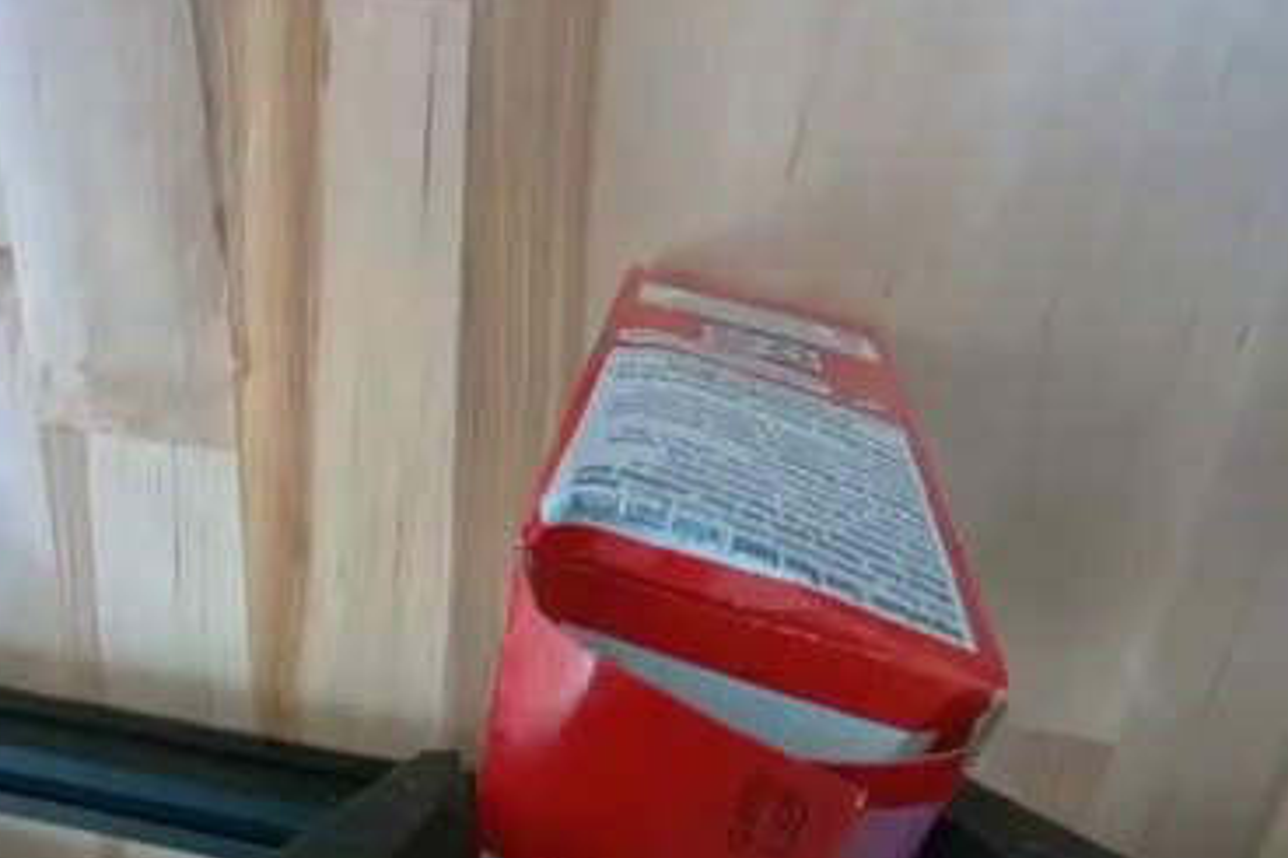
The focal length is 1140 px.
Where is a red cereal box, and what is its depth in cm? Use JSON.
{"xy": [750, 663], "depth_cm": 8.2}
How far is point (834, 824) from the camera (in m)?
0.082
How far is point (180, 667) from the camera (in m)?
0.252
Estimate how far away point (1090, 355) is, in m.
0.186
